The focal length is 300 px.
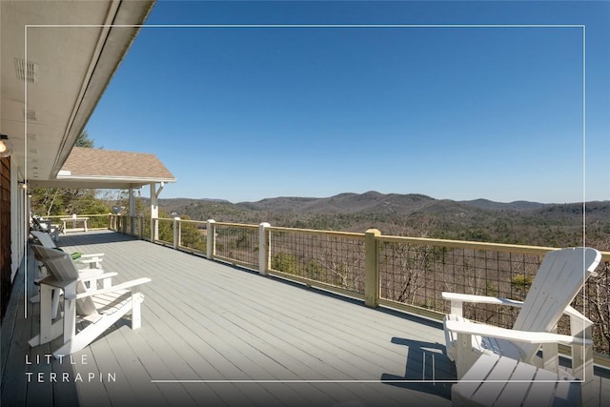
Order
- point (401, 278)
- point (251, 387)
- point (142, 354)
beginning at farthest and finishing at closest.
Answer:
point (401, 278), point (142, 354), point (251, 387)

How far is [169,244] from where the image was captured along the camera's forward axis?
33.4 feet

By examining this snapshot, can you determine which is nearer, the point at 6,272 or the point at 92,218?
the point at 6,272

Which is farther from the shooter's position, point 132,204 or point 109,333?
point 132,204

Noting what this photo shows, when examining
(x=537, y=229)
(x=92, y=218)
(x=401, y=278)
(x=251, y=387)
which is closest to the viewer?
(x=251, y=387)

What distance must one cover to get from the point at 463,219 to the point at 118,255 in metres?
10.8

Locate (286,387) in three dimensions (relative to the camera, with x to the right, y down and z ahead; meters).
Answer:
(-0.13, 1.30, 2.11)

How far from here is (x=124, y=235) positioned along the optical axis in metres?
13.1

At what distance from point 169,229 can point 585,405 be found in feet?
63.8

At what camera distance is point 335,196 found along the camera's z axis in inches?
849

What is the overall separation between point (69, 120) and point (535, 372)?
4.54 meters

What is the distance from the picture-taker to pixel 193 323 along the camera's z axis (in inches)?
130

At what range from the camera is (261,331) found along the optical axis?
10.1ft

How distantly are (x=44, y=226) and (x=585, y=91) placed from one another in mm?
14161

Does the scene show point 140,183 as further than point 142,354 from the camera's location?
Yes

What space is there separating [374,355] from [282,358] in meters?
0.78

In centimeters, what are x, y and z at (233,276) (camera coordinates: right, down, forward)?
(-135, 138, 561)

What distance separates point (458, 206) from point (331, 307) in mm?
11154

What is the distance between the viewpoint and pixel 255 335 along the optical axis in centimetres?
299

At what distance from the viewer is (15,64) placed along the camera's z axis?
6.54ft

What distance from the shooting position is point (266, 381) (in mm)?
2172

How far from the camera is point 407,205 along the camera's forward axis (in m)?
15.6

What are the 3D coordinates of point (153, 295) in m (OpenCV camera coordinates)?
(-2.23, 1.35, 4.39)
